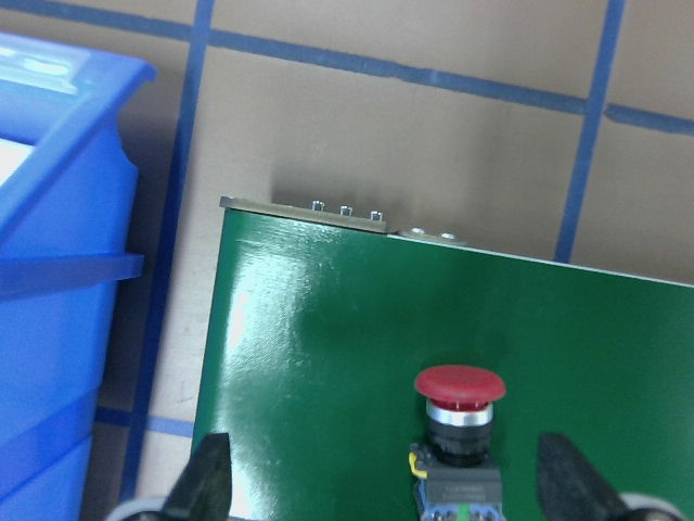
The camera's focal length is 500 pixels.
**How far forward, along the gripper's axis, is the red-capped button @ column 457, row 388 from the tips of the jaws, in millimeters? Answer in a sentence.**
In the gripper's forward direction, the gap from the tips to the red-capped button @ column 457, row 388 measures 91 mm.

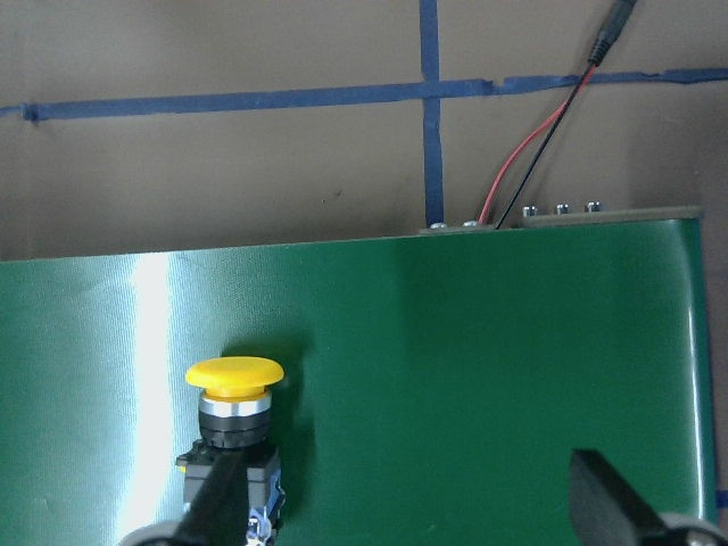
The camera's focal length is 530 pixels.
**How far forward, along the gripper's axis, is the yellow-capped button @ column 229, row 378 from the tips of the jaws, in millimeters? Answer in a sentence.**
In the gripper's forward direction, the gap from the tips to the yellow-capped button @ column 229, row 378 measures 66 mm.

